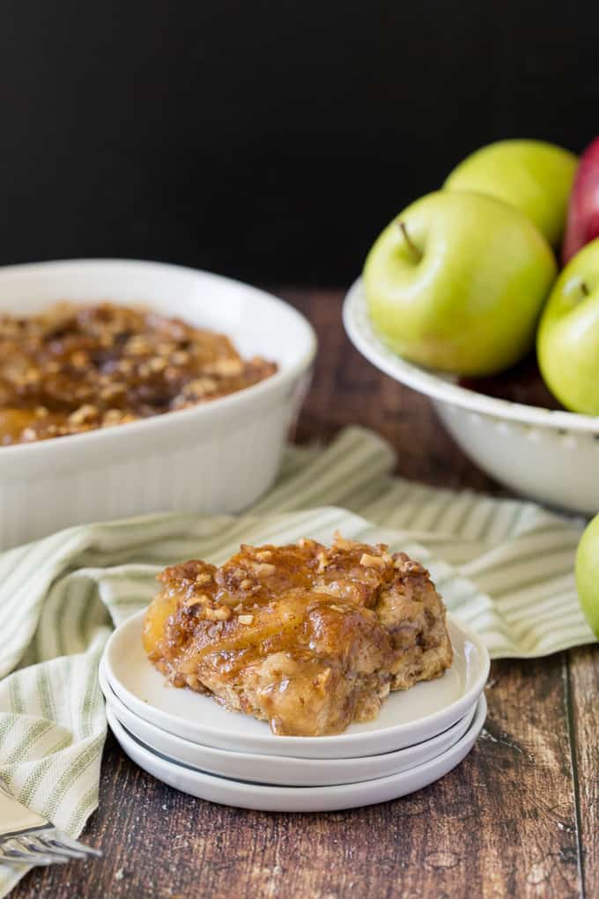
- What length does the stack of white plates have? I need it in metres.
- 0.128 m
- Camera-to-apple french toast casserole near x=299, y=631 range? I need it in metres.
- 0.669 m
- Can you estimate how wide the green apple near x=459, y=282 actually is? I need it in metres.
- 0.084 m
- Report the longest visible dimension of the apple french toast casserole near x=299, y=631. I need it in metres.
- 0.111 m
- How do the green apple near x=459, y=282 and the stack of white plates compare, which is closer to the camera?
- The stack of white plates
